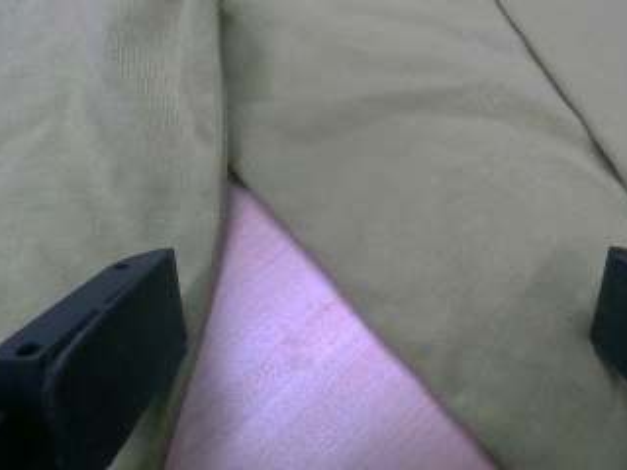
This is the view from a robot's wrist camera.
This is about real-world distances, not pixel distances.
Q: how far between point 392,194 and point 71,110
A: The distance is about 10.2 centimetres.
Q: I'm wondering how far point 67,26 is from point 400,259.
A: 14.4 centimetres or so.
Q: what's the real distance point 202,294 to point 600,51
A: Around 14.3 centimetres.
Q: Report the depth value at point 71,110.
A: I'd estimate 13.6 centimetres.
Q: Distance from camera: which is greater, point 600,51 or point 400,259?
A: Farther: point 600,51
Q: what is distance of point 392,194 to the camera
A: Its depth is about 11.3 centimetres.
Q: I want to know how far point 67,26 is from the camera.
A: Approximately 15.6 centimetres.
